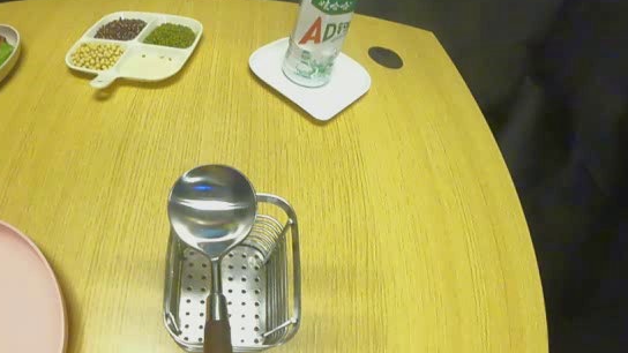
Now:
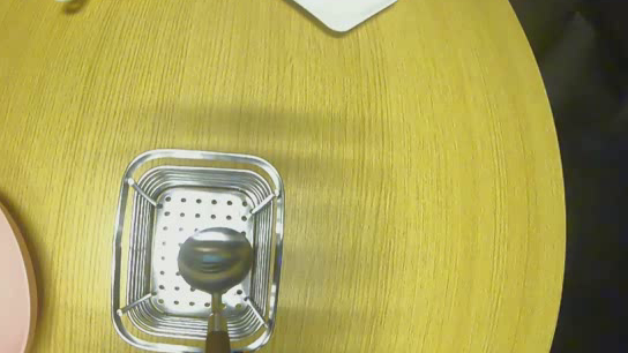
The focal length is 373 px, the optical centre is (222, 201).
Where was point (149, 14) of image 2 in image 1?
[169, 106]
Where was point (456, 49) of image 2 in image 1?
[420, 127]
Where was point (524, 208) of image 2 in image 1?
[495, 249]
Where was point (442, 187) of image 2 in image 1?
[419, 238]
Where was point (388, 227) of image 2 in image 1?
[377, 273]
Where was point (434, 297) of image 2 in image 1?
[427, 328]
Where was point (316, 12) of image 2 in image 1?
[303, 104]
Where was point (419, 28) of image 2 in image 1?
[387, 113]
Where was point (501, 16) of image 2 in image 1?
[458, 94]
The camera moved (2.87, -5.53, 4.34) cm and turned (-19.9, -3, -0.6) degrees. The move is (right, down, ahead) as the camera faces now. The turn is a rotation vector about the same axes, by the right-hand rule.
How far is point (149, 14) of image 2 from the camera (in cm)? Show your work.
Match in image 1: (169, 106)
Lens distortion: too large to triangulate
Depth by eye: about 30.1 cm
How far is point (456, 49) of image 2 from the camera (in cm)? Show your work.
Match in image 1: (420, 127)
Lens distortion: too large to triangulate
Depth by eye: about 29.9 cm
